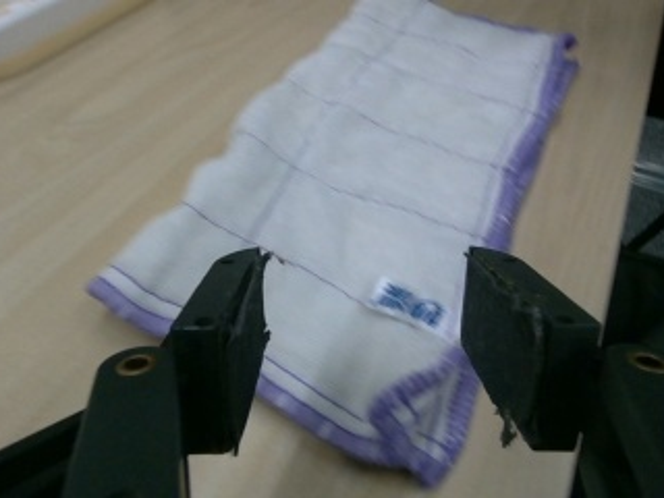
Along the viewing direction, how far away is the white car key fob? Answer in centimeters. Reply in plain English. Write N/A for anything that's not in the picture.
N/A

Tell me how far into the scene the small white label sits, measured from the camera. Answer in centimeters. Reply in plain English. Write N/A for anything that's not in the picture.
Around 16.4 centimetres.

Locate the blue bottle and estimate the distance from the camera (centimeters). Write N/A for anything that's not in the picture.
N/A

